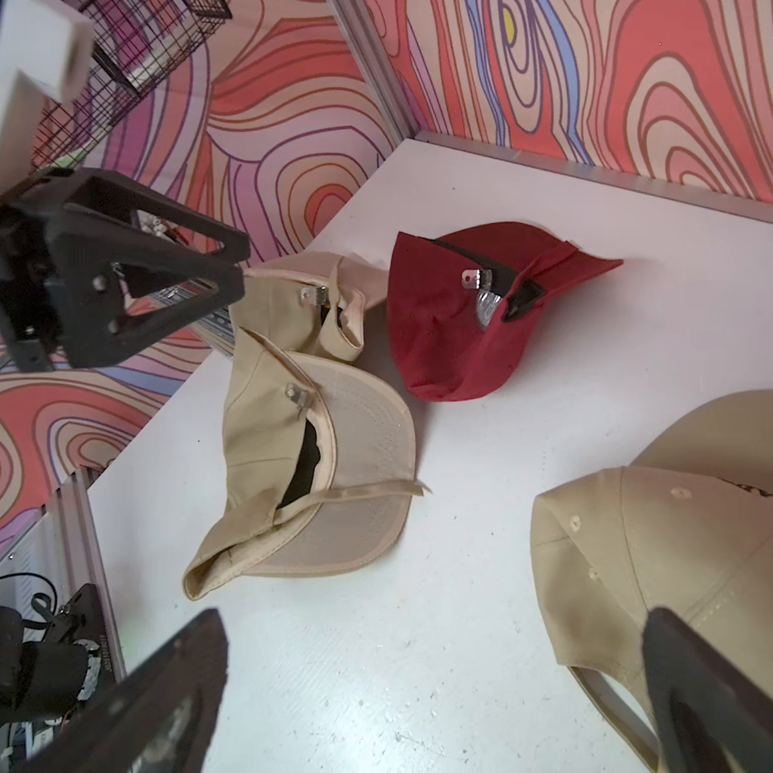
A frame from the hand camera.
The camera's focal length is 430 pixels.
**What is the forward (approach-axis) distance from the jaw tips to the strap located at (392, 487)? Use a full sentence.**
To be level with the strap located at (392, 487), the gripper must still advance 0.254 m.

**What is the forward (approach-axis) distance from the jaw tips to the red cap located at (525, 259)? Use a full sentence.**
To be level with the red cap located at (525, 259), the gripper must still advance 0.383 m.

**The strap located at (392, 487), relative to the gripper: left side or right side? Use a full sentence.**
Relative to my fingers, the strap located at (392, 487) is on my left.

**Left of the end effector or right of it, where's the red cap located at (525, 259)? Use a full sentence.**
The red cap located at (525, 259) lies to the gripper's right.

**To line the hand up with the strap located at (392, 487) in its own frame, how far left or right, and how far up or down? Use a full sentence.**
The sideways and vertical offset from the gripper's axis to the strap located at (392, 487) is 0.045 m left and 0.167 m down.

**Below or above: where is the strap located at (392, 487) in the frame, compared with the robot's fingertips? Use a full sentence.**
In the frame, the strap located at (392, 487) is above the robot's fingertips.

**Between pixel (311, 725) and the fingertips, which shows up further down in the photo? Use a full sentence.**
In the photo, pixel (311, 725) appears further down.

